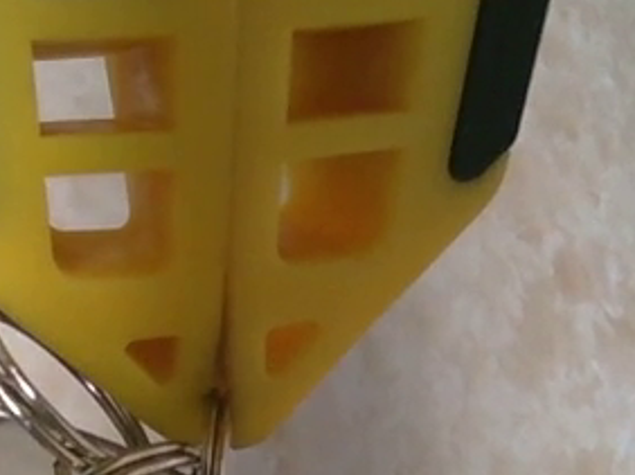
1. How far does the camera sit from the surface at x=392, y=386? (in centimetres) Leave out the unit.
49.5
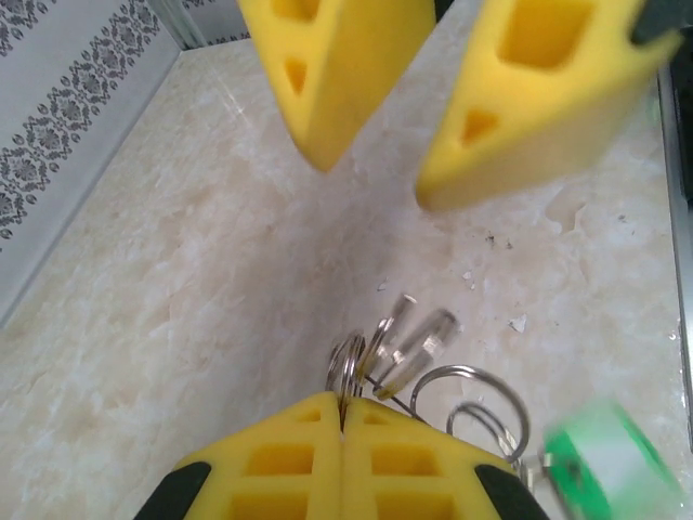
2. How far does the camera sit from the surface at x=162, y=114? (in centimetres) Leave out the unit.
68.0
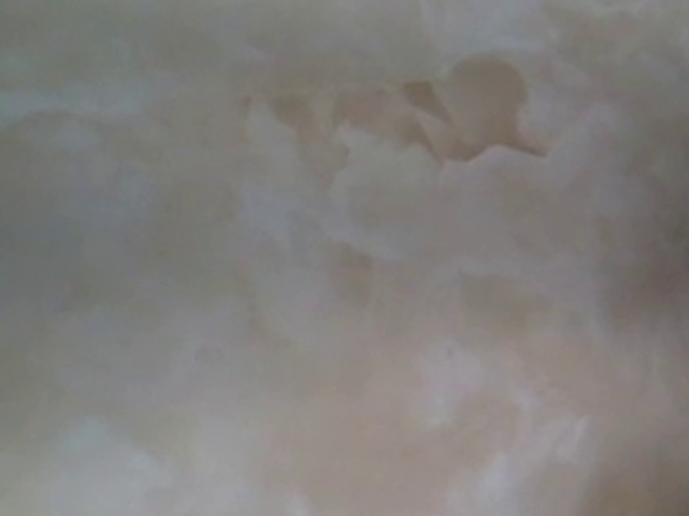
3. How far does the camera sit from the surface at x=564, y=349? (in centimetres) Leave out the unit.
24.8
